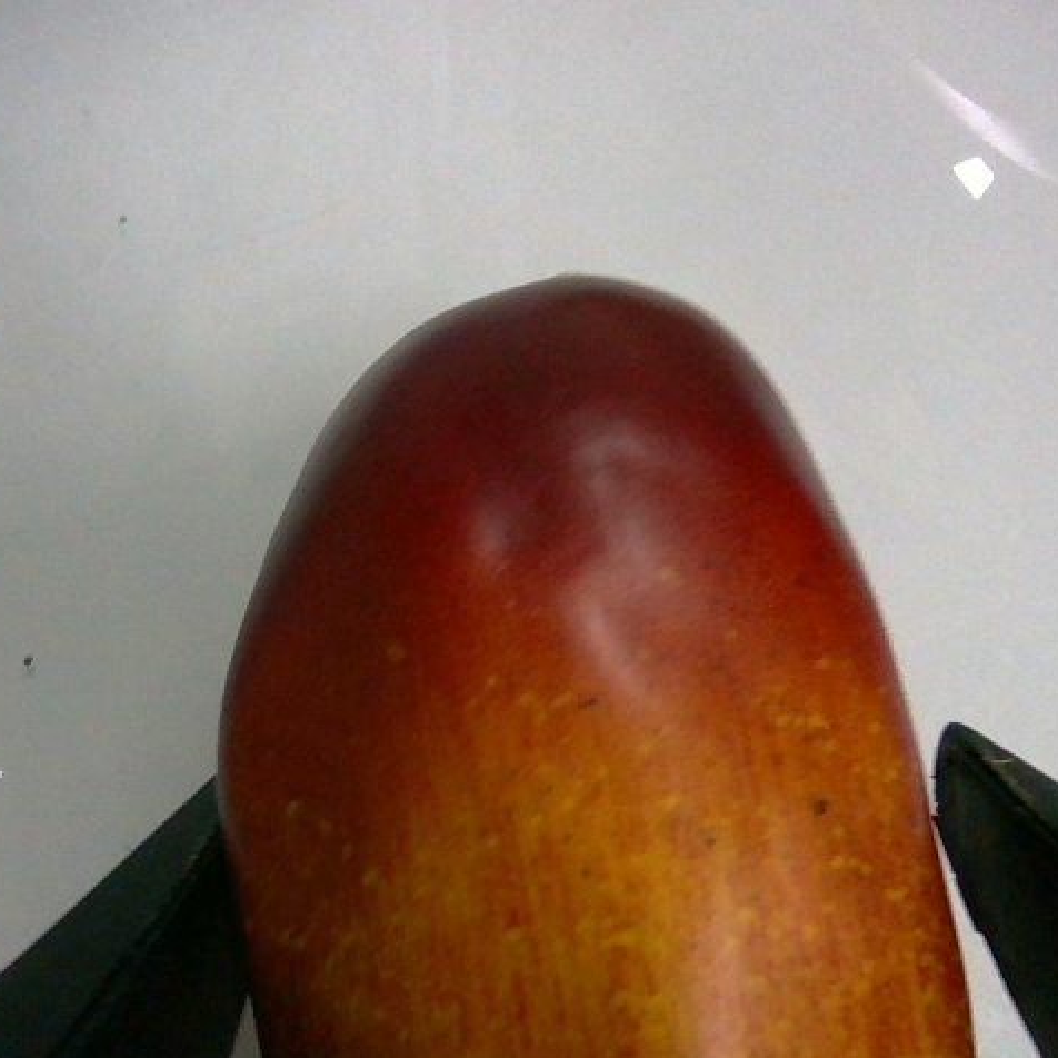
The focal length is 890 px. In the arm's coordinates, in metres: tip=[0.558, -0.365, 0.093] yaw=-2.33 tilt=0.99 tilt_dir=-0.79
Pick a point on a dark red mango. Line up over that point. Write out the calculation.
Dark red mango: at (570, 736)
Where the gripper would land: (603, 752)
Error right in the picture ≈ -0.007 m
Error up in the picture ≈ -0.008 m
Picture right, in the arm's axes = (cos(yaw), sin(yaw)) = (cos(-2.33), sin(-2.33)) = (-0.688, -0.725)
Picture up, in the arm's axes = (-sin(yaw), cos(yaw)) = (0.725, -0.688)
Move = error right × picture right + error up × picture up = -0.007 × (-0.688, -0.725) + (-0.008) × (0.725, -0.688) = (-0.001, 0.011) m
New position = tip + move = (0.558, -0.365) + (-0.001, 0.011) = (0.557, -0.354) m
Distance to move = √((-0.001)² + 0.011²) = 0.011 m
Already lined up (within 0.02 m)? 0.011 < 0.02, so yes
